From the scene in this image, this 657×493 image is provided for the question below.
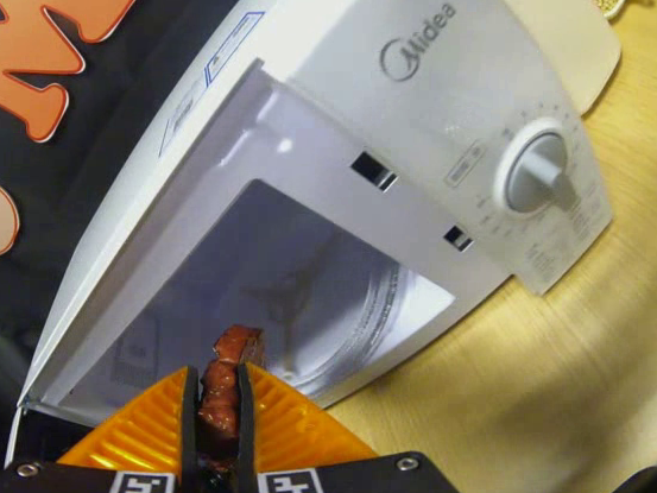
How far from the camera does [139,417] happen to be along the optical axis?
0.094 m

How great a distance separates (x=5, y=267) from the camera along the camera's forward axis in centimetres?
65.8

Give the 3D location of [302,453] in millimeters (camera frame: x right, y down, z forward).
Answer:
(-2, 62, 89)

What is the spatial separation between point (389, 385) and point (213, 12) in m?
0.557

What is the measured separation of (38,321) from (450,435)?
1.016 metres

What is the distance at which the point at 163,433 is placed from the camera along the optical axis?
0.090 meters

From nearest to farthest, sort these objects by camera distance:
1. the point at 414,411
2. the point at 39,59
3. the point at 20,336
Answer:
1. the point at 414,411
2. the point at 39,59
3. the point at 20,336

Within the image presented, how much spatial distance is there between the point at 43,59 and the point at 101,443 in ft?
1.981

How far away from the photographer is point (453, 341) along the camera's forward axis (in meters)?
0.276

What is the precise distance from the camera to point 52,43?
381 millimetres

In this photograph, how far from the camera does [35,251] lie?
64.9cm

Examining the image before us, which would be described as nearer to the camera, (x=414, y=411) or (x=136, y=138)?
(x=414, y=411)

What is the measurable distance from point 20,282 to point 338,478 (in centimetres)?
94.6

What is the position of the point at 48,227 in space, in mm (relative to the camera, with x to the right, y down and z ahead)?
(-539, -33, 616)

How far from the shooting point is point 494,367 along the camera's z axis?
24.0cm

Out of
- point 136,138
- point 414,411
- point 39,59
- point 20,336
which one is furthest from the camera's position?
point 20,336

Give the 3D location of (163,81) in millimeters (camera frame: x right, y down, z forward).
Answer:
(-231, -281, 487)

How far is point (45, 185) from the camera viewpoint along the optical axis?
55.0 centimetres

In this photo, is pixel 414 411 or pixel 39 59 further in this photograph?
pixel 39 59

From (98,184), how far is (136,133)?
0.453 feet

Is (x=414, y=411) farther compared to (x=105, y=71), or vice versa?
(x=105, y=71)

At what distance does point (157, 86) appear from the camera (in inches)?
19.24

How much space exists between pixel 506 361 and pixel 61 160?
0.686 m
